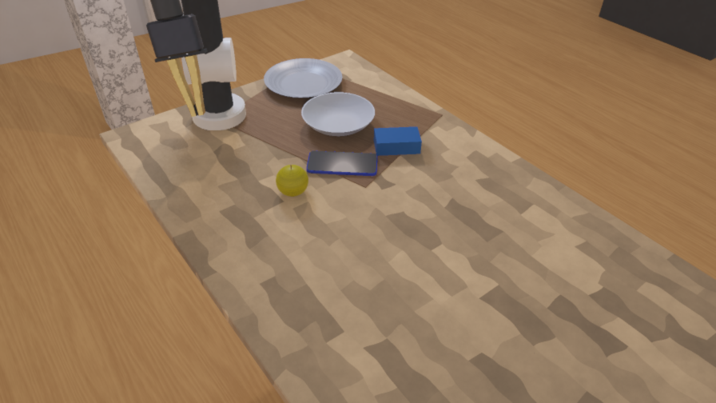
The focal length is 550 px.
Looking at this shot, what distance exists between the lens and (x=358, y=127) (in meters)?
1.356

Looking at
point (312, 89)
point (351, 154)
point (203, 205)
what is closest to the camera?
point (203, 205)

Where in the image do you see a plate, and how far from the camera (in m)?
(303, 77), 1.539 m

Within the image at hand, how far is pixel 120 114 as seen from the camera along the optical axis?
106.82 inches

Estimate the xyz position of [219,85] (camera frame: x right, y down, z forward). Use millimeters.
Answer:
(-326, -273, 1300)

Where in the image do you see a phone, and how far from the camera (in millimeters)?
[342,163], 1246 millimeters

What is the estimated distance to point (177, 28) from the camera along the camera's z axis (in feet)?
3.215

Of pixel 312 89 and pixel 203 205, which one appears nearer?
pixel 203 205

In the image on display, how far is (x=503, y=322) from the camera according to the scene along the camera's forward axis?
0.941m

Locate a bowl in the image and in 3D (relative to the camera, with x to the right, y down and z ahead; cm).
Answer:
(338,113), at (-5.0, -22.2, 140.5)

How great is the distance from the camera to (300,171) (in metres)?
1.146

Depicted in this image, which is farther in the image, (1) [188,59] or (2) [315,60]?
(2) [315,60]

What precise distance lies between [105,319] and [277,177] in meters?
1.219

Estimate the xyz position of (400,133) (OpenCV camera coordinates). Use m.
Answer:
(0.100, -0.160, 1.291)

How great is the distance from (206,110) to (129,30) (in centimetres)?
146.3

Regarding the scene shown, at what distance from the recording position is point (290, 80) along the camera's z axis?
1.529 m

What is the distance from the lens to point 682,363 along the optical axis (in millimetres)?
887

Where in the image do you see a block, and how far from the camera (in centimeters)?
(397, 141), 126.7 centimeters

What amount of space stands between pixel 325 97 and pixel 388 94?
0.186 metres

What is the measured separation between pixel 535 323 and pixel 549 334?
0.028 m

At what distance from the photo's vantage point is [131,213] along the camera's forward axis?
7.894 feet
